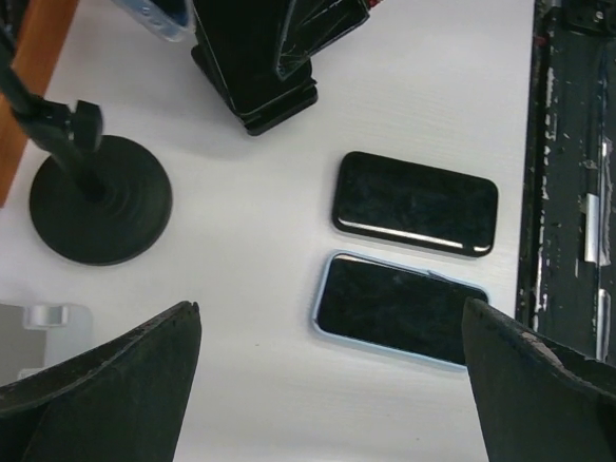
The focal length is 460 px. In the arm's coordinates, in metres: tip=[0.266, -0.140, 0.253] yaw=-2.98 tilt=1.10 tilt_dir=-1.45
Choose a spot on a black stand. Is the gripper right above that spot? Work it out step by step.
Black stand: at (100, 190)
Going straight down, the gripper lands at: (309, 339)
Gap right in the picture ≈ -0.168 m
Gap up in the picture ≈ 0.118 m
Picture right, in the arm's axes = (cos(yaw), sin(yaw)) = (cos(-2.98), sin(-2.98)) = (-0.987, -0.161)
Picture up, in the arm's axes = (-sin(yaw), cos(yaw)) = (0.161, -0.987)
Move = gap right × picture right + gap up × picture up = -0.168 × (-0.987, -0.161) + 0.118 × (0.161, -0.987) = (0.185, -0.089) m
New position = tip + move = (0.266, -0.140) + (0.185, -0.089) = (0.451, -0.229) m
Length of the move = √(0.185² + (-0.089)²) = 0.205 m
Lined up (within 0.02 m)? 0.205 ≥ 0.02, so no
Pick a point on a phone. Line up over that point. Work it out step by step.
Phone: at (408, 203)
Going straight down, the gripper lands at: (309, 339)
Gap right in the picture ≈ 0.090 m
Gap up in the picture ≈ 0.121 m
Picture right, in the arm's axes = (cos(yaw), sin(yaw)) = (cos(-2.98), sin(-2.98)) = (-0.987, -0.161)
Picture up, in the arm's axes = (-sin(yaw), cos(yaw)) = (0.161, -0.987)
Move = gap right × picture right + gap up × picture up = 0.090 × (-0.987, -0.161) + 0.121 × (0.161, -0.987) = (-0.069, -0.134) m
New position = tip + move = (0.266, -0.140) + (-0.069, -0.134) = (0.197, -0.274) m
Length of the move = √((-0.069)² + (-0.134)²) = 0.151 m
Lined up before moving (within 0.02 m)? 0.151 ≥ 0.02, so no
